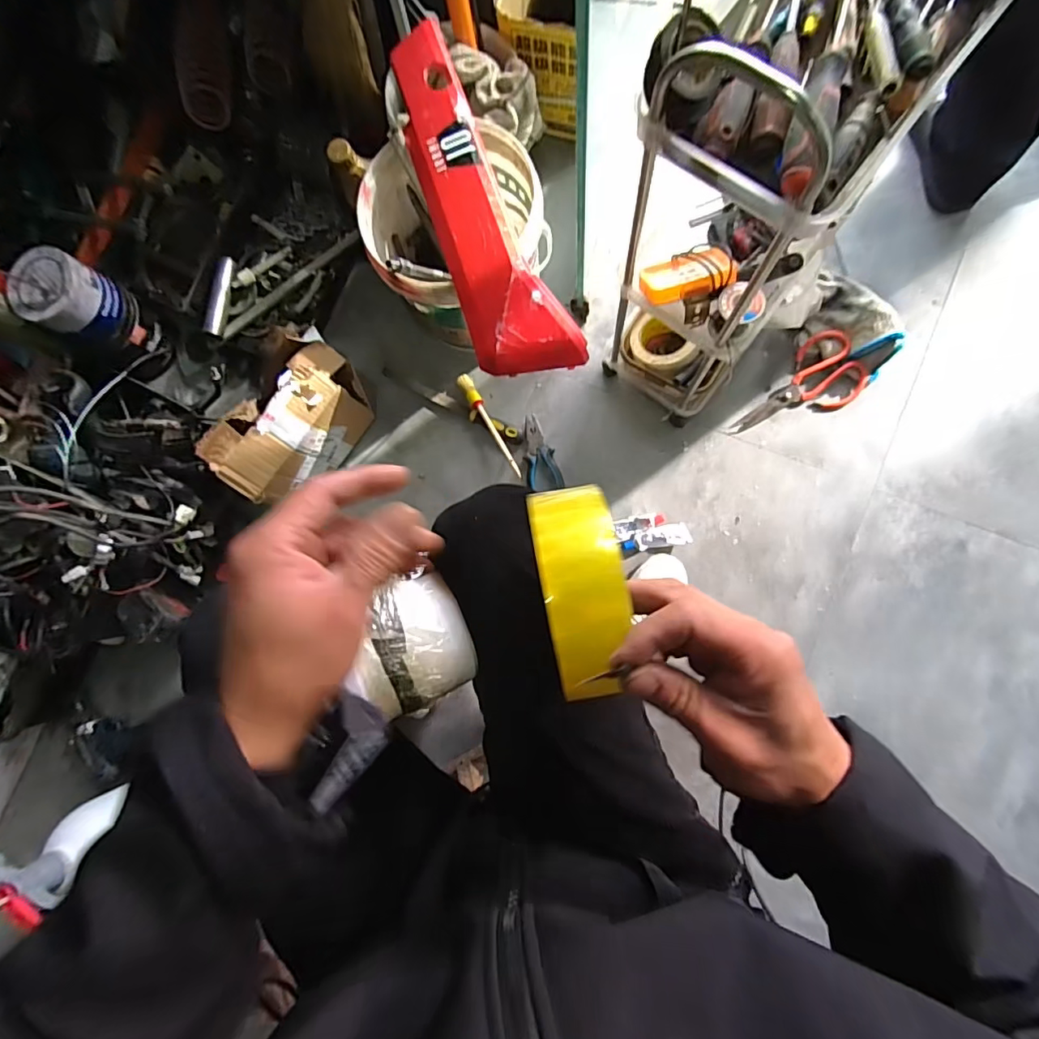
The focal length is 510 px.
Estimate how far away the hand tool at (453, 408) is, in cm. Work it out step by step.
Opposite edges: (381, 369), (520, 432)
True size across the view ≈ 27.9 cm
Size in the image = √((520 - 381)² + (432 - 369)²) = 153 px
Distance = focal length × true size / size in the image = 510 × 27.9 / 153 = 93.0 cm
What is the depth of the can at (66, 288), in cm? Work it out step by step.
Opposite edges: (10, 268), (144, 337)
True size across the view ≈ 26.0 cm
Size in the image = √((144 - 10)² + (337 - 268)²) = 151 px
Distance = focal length × true size / size in the image = 510 × 26.0 / 151 = 87.8 cm
